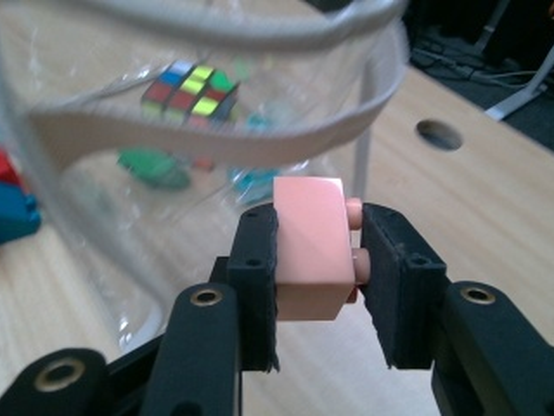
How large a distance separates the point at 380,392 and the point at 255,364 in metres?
0.178

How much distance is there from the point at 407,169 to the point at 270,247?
0.975ft

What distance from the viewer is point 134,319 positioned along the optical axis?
232mm

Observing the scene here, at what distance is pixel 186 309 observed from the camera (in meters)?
0.065

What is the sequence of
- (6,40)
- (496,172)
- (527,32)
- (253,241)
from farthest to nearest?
(527,32), (6,40), (496,172), (253,241)

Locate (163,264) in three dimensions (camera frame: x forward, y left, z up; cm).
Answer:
(25.7, 7.7, -3.8)

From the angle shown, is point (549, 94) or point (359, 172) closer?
point (359, 172)

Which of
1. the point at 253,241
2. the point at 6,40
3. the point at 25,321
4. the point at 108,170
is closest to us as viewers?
the point at 253,241

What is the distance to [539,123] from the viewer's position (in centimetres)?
159.4

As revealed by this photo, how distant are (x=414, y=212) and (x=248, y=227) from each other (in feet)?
0.839

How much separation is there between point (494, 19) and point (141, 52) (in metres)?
2.121

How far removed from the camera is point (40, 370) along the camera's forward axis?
0.054 metres

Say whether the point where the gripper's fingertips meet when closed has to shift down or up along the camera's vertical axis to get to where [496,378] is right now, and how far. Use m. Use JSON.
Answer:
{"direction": "down", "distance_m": 0.016}

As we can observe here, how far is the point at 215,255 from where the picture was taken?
10.47 inches

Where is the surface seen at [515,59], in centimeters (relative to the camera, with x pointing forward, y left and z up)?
(185.4, -120.0, 74.6)

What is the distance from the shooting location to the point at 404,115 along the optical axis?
15.82 inches

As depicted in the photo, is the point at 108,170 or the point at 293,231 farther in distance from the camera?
the point at 108,170

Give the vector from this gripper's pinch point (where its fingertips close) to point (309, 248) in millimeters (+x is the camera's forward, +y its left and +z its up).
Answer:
(-20, 4, -3)

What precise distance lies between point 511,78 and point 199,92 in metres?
1.998

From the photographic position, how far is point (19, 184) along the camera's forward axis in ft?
0.876

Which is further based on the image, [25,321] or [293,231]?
[25,321]

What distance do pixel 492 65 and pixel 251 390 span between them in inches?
85.32

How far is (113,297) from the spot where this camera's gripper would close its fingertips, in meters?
0.178

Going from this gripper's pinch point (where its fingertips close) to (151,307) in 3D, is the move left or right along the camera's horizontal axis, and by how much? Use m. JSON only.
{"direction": "left", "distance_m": 0.090}

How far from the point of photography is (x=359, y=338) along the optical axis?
0.240 m

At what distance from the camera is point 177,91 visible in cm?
28.5

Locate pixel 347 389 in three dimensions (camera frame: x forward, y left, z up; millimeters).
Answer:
(220, -41, -107)
